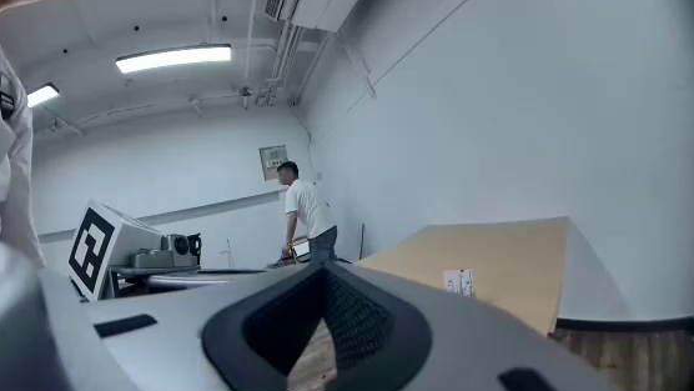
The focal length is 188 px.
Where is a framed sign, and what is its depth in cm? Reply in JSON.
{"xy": [273, 162], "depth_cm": 299.4}
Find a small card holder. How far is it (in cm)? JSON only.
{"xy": [457, 283], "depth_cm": 46.9}
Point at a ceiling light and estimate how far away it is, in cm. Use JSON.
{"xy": [173, 59], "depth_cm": 139.2}
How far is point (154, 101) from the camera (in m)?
2.088
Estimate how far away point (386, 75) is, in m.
1.507
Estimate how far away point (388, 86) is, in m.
1.516
